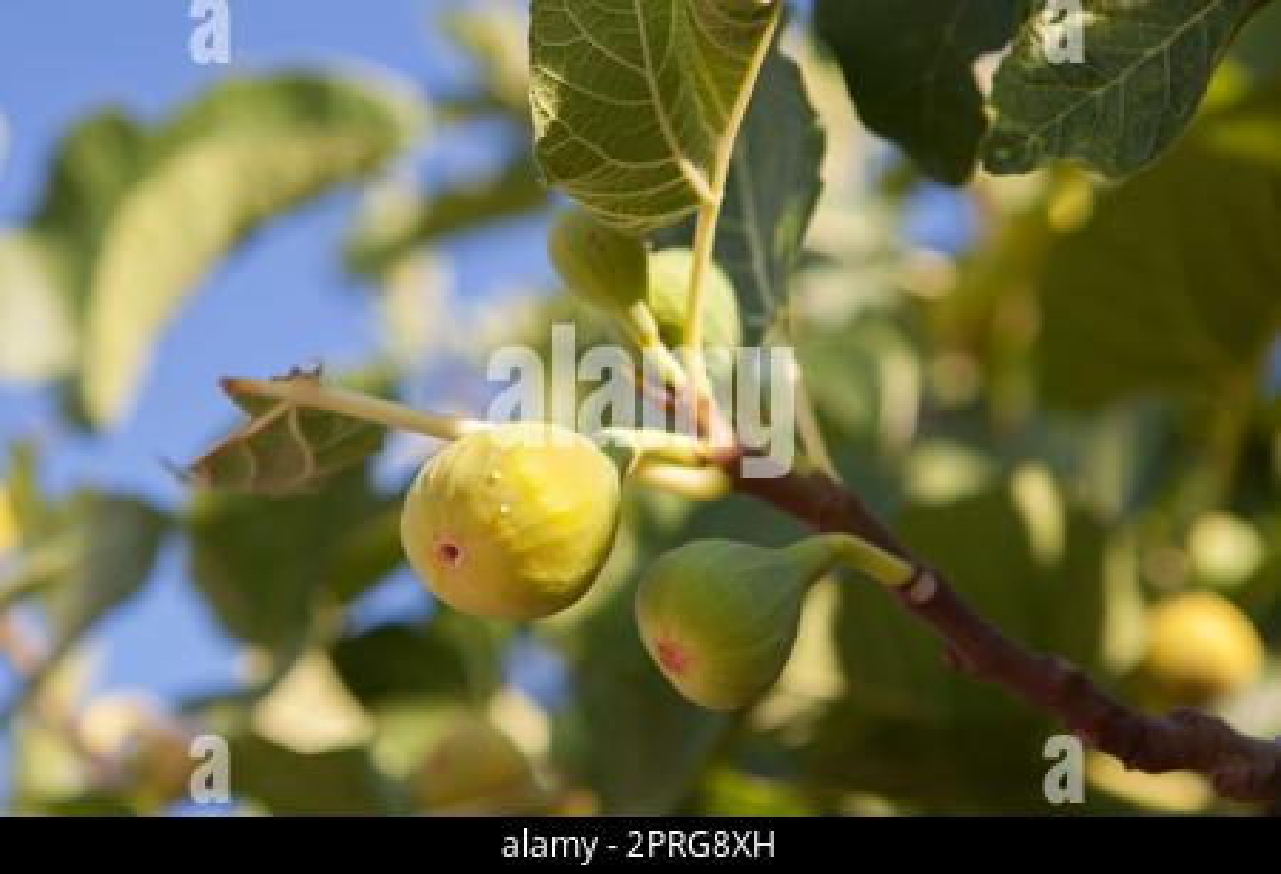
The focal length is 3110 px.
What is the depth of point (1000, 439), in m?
1.108
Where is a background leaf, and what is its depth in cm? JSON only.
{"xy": [217, 203], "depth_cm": 100.4}
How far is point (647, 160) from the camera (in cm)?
57.6
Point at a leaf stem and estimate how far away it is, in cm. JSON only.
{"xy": [354, 405], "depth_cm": 56.4}
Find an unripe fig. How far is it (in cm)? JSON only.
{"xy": [513, 519], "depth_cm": 52.1}
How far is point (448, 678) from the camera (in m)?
0.935
